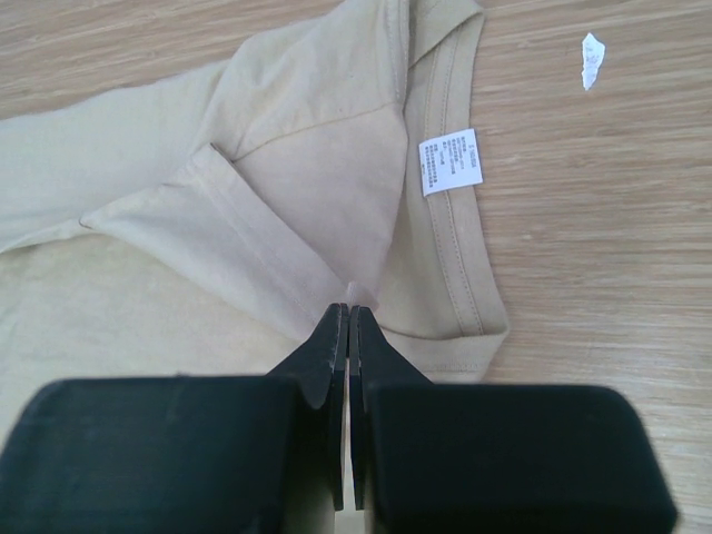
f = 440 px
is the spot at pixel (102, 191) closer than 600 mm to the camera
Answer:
yes
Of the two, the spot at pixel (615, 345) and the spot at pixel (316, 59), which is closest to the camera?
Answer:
the spot at pixel (615, 345)
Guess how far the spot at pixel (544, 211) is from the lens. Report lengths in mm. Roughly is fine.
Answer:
216 mm
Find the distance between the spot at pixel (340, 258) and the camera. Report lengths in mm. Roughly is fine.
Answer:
247 mm
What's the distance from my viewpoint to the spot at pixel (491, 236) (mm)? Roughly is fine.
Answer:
224 mm
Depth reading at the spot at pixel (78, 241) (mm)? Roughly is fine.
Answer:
319 mm
